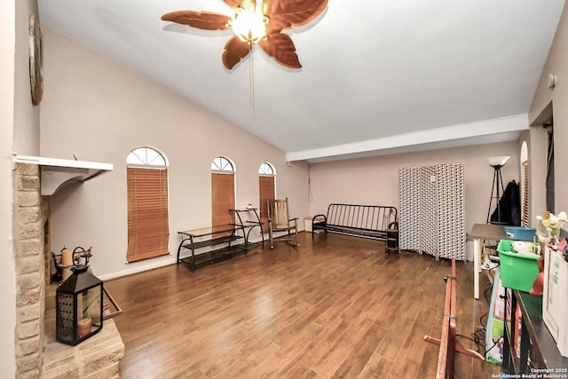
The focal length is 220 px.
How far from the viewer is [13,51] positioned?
3.76 feet

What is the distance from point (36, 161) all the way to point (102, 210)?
2.49m

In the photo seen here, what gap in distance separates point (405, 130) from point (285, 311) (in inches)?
141

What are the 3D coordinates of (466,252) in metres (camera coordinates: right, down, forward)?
(3.33, 1.15, 4.10)

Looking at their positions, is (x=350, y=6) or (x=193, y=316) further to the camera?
(x=193, y=316)

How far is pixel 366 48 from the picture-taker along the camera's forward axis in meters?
2.44

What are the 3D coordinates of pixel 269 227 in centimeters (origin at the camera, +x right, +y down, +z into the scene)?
(-34, 89, 524)

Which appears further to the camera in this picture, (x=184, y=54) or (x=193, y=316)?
(x=184, y=54)

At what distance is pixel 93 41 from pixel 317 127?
11.9 ft

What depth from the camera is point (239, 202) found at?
5168 millimetres

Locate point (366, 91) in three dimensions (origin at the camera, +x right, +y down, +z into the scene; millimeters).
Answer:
(1156, -1375, 3158)

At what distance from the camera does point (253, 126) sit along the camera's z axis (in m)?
4.89

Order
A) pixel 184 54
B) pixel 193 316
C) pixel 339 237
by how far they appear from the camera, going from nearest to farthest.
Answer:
pixel 193 316, pixel 184 54, pixel 339 237

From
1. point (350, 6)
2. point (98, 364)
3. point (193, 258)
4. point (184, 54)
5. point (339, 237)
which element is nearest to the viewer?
point (98, 364)

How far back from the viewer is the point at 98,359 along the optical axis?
4.69 ft

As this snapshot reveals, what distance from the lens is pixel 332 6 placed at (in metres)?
2.02

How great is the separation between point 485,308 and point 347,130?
10.7 feet

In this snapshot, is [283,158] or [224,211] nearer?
[224,211]

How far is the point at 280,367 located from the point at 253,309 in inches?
34.7

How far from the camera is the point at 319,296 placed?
2852 millimetres

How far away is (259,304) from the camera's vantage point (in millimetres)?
2652

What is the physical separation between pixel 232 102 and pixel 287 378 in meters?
3.90

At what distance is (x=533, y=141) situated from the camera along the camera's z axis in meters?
2.86
